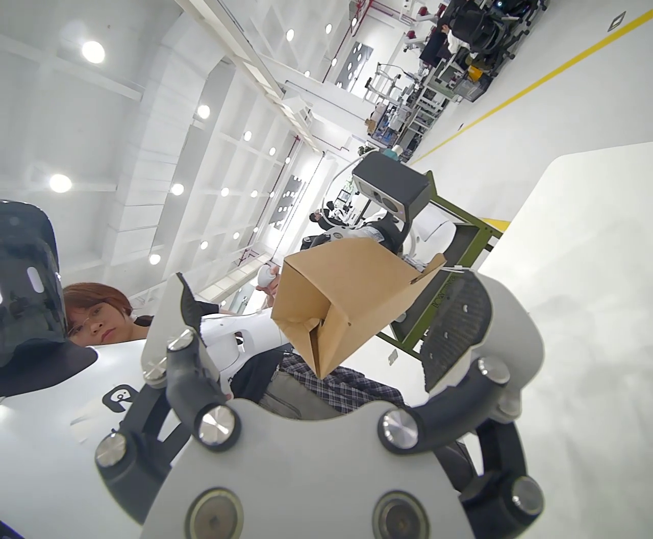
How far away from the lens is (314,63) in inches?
220.10

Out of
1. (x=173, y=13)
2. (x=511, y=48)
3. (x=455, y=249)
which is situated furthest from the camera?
(x=173, y=13)

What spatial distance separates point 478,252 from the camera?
39.74 inches

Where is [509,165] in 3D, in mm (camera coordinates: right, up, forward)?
(1489, 740, 1759)

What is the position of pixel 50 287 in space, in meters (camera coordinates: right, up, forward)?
(-0.381, -0.036, 0.334)

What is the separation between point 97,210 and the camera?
371.2 cm

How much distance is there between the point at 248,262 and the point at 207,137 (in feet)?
10.870

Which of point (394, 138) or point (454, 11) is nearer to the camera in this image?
point (454, 11)

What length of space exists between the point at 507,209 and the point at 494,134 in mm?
1200

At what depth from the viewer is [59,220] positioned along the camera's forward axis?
3.338m

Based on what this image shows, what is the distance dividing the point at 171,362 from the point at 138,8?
4.773 metres

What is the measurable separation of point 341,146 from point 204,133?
3.193 metres

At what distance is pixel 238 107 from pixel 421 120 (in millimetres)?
3650

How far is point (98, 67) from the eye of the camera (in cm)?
279.9

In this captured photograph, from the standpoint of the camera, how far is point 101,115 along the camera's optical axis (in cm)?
312.9

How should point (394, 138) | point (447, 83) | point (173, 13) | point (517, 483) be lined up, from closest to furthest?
point (517, 483) < point (173, 13) < point (447, 83) < point (394, 138)

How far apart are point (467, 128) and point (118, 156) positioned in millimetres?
4992

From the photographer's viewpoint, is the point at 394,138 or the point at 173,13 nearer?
the point at 173,13

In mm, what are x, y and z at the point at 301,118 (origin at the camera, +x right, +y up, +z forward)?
(-324, 3333, 5607)

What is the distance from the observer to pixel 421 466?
51 millimetres

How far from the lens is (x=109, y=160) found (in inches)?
137.87

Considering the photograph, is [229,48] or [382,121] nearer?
[229,48]

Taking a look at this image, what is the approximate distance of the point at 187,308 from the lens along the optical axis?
0.100 meters
